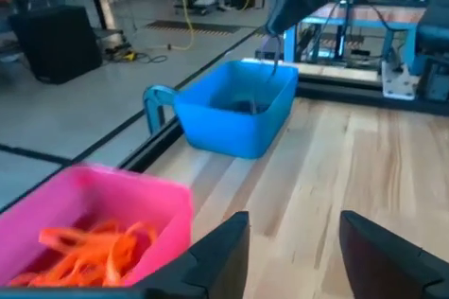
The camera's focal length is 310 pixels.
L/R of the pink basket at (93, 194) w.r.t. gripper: Left
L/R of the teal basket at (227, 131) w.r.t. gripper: Left
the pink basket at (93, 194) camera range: 11 in
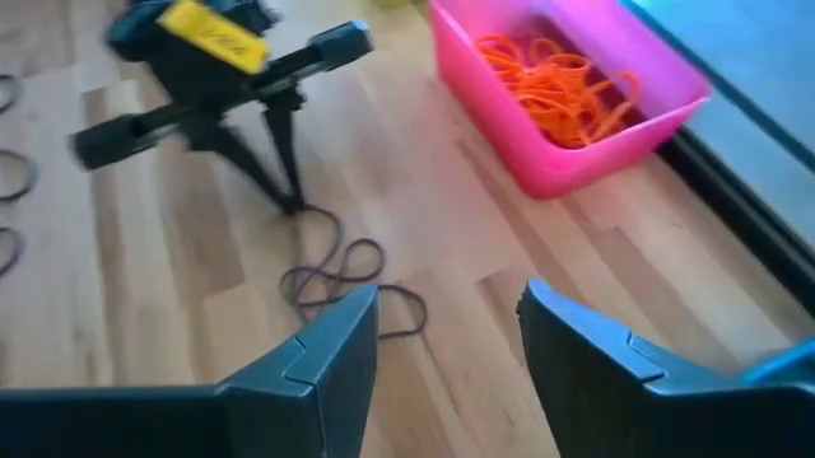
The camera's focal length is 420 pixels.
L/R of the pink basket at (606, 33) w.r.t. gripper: Right
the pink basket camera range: 13 in
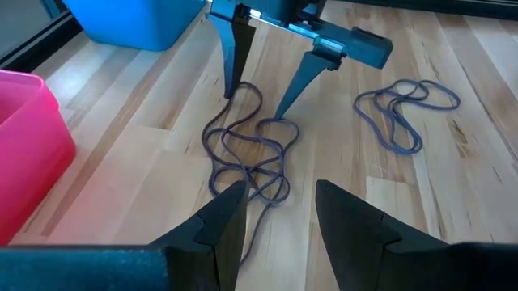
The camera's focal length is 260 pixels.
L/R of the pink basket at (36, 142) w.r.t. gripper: Left
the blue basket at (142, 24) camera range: 11 in
